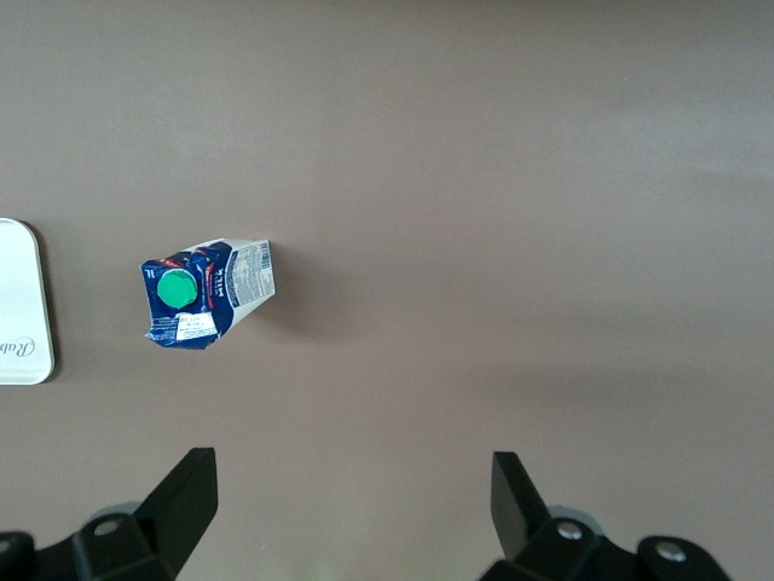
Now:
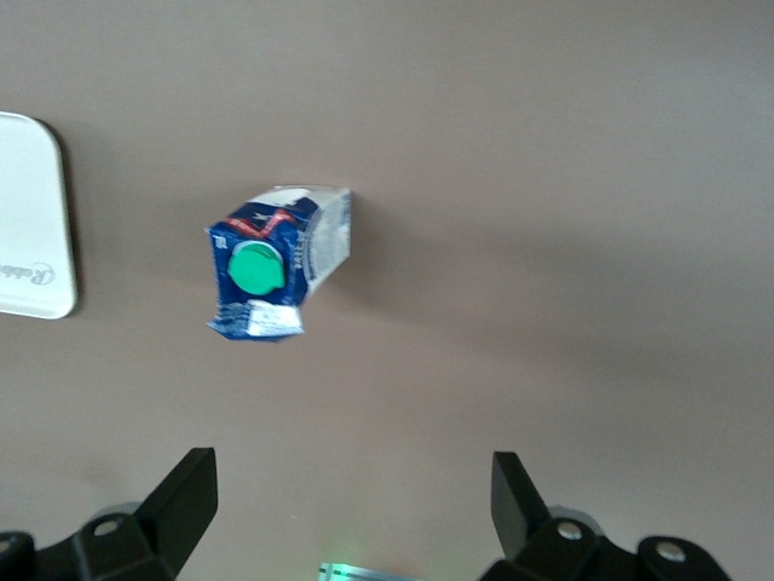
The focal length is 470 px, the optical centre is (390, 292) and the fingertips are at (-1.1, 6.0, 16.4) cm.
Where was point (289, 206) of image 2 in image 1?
[205, 247]
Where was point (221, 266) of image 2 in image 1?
[151, 290]
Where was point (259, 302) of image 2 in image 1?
[183, 315]
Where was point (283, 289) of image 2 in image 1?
[198, 300]
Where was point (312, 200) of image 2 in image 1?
[227, 243]
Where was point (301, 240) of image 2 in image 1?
[220, 273]
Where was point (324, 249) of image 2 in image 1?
[246, 285]
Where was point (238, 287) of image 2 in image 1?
[165, 304]
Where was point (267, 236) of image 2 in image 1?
[184, 265]
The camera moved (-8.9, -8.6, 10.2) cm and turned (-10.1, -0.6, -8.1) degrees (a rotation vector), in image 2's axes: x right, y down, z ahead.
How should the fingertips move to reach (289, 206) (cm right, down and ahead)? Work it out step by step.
Same point in image 1: (205, 247)
Lens distortion: small
With the camera's turn undone = (205, 247) rotated by (10.1, 0.6, 8.1) degrees = (218, 135)
Shift in x = 218 - 289 = -71 px
Pixels from centre = 218 - 390 = -172 px
Depth = (focal length * move right - pixels from centre * move ahead) / shift = (470 * (-8.9) - (-172) * 10.2) / (-71) = (-4183 - (-1754.4)) / (-71) = -2428.6 / (-71) = 34.2 cm
Right of the camera = (x - centre x) * depth / focal length = (289 - 390) * 34.2 / 470 = -7.3 cm
Down from the camera = (y - centre y) * depth / focal length = (206 - 292) * 34.2 / 470 = -6.3 cm
Offset = (right, down, depth) - fingertips = (-7.3, -6.3, 34.2) - (-1.1, 6.0, 16.4) = (-6.2, -12.3, 17.8) cm
Between the fingers? no
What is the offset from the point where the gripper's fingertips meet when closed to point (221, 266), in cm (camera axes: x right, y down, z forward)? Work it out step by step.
Same point in image 1: (151, 290)
Lens distortion: small
With the camera's turn undone = (151, 290) rotated by (10.1, 0.6, 8.1) degrees = (160, 172)
Shift in y = 172 - 266 = -94 px
Pixels from centre = 172 - 292 = -120 px
Depth = (focal length * move down - pixels from centre * move ahead) / shift = (470 * (-8.6) - (-120) * 10.2) / (-94) = (-4042 - (-1224)) / (-94) = -2818 / (-94) = 30.0 cm
Right of the camera = (x - centre x) * depth / focal length = (221 - 390) * 30.0 / 470 = -10.8 cm
Down from the camera = (y - centre y) * depth / focal length = (266 - 292) * 30.0 / 470 = -1.7 cm
Offset = (right, down, depth) - fingertips = (-10.8, -1.7, 30.0) - (-1.1, 6.0, 16.4) = (-9.7, -7.7, 13.6) cm
Between the fingers? no
